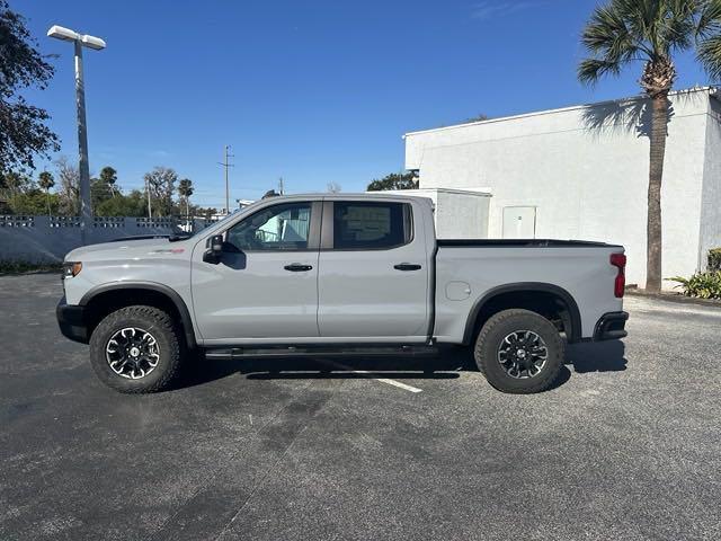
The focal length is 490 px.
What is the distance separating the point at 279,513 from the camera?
292 cm

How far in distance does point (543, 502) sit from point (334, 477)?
4.41 feet

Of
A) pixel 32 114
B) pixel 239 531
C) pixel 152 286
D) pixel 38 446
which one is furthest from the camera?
pixel 32 114

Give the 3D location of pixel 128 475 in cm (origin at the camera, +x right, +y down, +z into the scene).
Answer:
(-158, 140, 335)

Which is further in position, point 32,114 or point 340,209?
point 32,114

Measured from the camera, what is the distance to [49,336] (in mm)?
7176

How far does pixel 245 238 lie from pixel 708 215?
505 inches

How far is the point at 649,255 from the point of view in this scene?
12328mm

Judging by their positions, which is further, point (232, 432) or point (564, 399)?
point (564, 399)

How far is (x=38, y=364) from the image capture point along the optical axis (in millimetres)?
5824

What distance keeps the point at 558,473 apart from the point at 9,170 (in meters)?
18.5

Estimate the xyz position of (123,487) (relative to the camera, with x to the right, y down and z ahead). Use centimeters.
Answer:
(-155, 141, 319)

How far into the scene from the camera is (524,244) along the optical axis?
18.7 ft

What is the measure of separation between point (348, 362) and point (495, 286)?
2.08 metres

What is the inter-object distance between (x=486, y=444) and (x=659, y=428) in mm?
1571

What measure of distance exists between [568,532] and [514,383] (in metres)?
2.16

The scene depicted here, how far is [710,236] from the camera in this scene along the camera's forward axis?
506 inches

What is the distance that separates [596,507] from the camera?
9.75ft

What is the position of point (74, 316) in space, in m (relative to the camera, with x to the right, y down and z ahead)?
(-2.72, 0.43, 4.66)

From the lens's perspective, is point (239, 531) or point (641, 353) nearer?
point (239, 531)

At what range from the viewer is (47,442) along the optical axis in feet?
12.5

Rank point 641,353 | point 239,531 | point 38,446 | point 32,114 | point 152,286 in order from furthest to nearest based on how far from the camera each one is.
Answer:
point 32,114, point 641,353, point 152,286, point 38,446, point 239,531

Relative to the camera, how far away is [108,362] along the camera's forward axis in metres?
4.70
